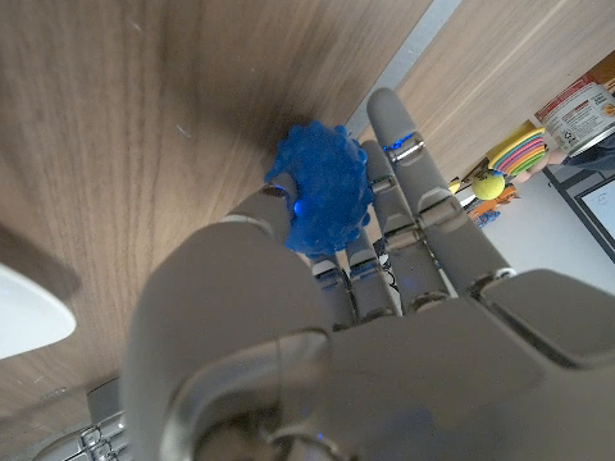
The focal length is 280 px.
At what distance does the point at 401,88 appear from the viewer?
0.173m

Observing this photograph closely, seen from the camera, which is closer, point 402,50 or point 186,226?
point 402,50

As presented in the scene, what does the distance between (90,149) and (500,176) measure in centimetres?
75.0

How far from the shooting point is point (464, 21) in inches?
5.89

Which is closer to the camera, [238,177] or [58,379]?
[238,177]

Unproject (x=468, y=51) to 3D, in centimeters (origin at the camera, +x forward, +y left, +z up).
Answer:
(17.4, -9.5, 9.7)

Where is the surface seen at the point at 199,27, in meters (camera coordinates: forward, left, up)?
(0.095, 0.035, 0.060)

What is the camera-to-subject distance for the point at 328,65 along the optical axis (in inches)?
5.24

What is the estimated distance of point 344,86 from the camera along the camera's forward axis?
14.8cm

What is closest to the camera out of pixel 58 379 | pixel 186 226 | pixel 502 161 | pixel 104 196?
pixel 104 196

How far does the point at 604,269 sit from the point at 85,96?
85.52 inches

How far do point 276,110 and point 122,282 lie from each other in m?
0.167

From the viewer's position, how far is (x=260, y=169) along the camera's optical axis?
0.174 m

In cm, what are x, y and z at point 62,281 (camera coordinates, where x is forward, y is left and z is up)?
(17.4, 15.3, -2.9)

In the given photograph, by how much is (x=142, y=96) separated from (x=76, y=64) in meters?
0.020

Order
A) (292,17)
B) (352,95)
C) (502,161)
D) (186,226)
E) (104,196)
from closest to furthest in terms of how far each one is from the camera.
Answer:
(292,17) → (104,196) → (352,95) → (186,226) → (502,161)

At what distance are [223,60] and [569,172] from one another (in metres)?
1.844

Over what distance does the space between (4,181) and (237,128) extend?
90 mm

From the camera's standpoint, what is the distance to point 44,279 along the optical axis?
16.5 centimetres

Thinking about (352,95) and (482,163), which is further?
(482,163)

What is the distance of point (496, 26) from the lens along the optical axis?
0.165 m

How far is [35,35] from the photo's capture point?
78 millimetres

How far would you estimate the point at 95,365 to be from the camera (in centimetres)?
35.8
